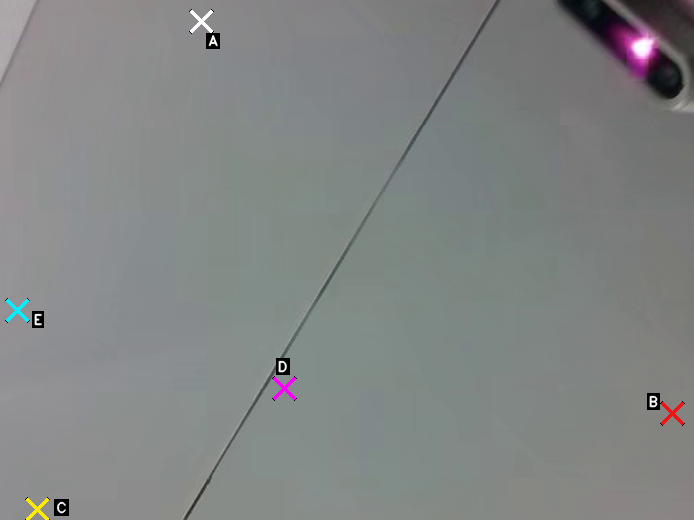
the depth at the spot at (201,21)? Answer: 30.3 inches
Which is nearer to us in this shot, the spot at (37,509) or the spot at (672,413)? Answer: the spot at (672,413)
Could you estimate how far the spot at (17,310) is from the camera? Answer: 33.9 inches
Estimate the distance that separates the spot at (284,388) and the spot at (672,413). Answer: 13.3 inches
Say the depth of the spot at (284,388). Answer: 30.7 inches
